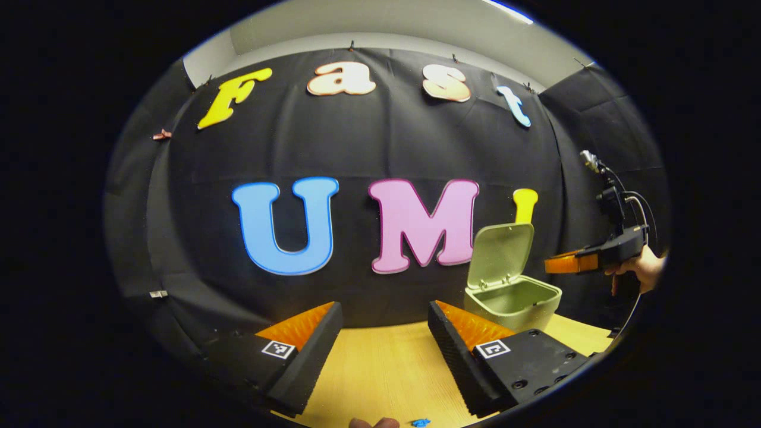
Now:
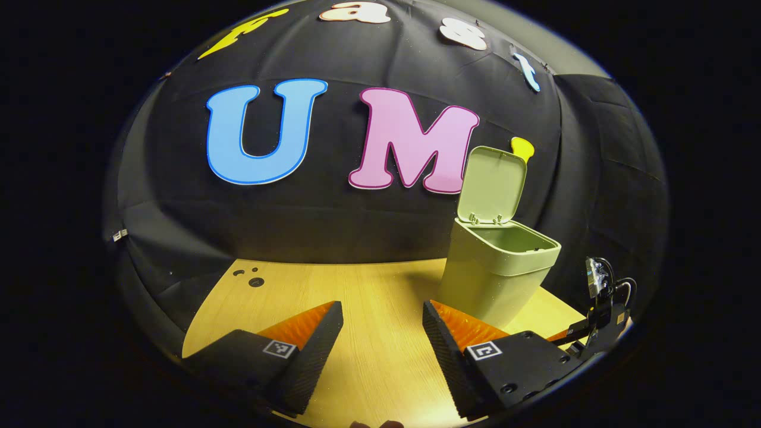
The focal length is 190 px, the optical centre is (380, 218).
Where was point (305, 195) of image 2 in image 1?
[337, 279]
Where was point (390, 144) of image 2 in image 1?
[402, 233]
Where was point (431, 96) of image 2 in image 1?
[431, 176]
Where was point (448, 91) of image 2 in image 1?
[445, 166]
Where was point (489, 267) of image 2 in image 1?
hidden
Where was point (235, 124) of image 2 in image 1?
[266, 223]
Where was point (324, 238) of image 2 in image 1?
[357, 311]
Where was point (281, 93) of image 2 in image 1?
[300, 194]
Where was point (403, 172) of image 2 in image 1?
[418, 254]
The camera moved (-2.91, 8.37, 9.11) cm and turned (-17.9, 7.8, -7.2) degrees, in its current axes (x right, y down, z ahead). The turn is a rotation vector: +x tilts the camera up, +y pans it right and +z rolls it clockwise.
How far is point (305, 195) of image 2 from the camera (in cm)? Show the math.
In image 1: (337, 279)
Lens distortion: too large to triangulate
Depth ≈ 46.0 cm
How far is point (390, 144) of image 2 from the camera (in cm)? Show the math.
In image 1: (402, 233)
Lens distortion: too large to triangulate
Depth ≈ 43.6 cm
